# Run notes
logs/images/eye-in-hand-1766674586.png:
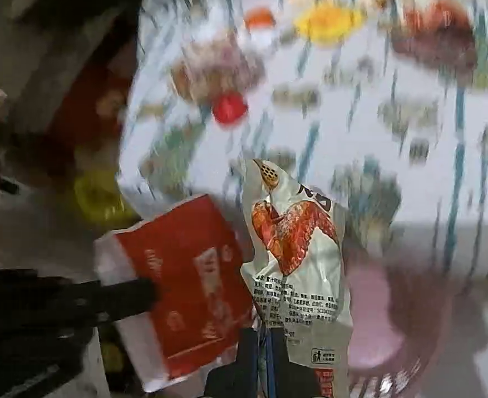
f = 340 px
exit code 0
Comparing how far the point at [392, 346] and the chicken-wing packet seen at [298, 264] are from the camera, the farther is the point at [392, 346].
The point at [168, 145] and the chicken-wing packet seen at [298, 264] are 8 in apart.
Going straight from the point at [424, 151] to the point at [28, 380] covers 9 in.
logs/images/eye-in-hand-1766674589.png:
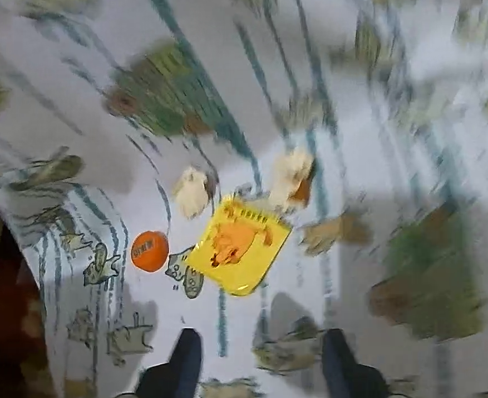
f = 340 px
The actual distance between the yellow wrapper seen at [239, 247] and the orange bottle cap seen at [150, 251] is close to 3 in.
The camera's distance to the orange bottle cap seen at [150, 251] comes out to 10 in.
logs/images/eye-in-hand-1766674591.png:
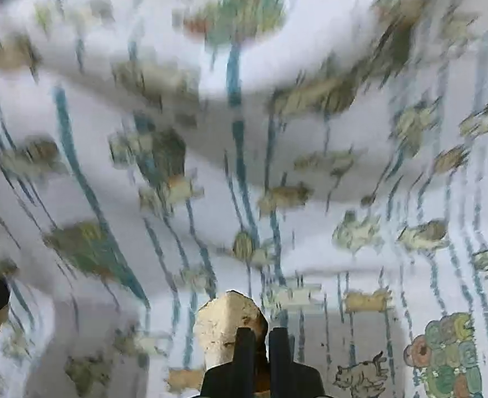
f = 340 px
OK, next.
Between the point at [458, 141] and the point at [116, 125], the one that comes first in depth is the point at [116, 125].
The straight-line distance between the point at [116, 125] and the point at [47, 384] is 10 in.
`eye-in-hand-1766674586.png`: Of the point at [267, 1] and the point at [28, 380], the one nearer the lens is the point at [28, 380].
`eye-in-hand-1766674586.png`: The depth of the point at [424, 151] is 8 in.
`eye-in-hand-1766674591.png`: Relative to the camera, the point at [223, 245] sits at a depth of 9 in.
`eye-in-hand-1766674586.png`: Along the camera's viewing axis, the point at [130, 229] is 8 in out.
